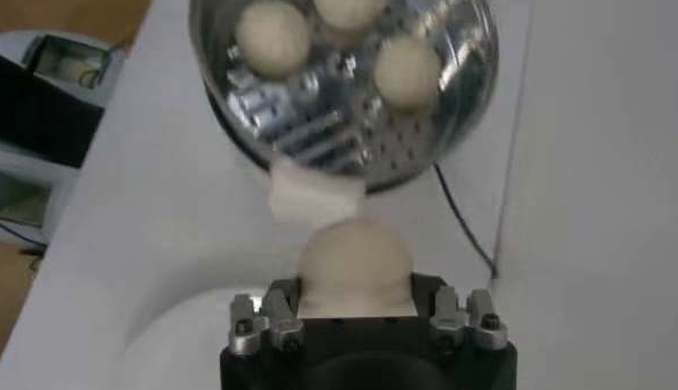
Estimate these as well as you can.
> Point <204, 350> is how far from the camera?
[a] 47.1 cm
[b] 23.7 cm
a
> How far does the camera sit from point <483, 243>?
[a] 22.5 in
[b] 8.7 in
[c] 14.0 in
a
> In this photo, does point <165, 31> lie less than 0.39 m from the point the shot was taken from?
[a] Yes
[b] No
b
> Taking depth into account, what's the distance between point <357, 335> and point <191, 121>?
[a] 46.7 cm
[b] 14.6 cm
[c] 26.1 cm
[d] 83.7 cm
a
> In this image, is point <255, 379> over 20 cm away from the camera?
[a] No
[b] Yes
a
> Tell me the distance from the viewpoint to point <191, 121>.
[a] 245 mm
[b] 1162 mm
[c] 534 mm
c
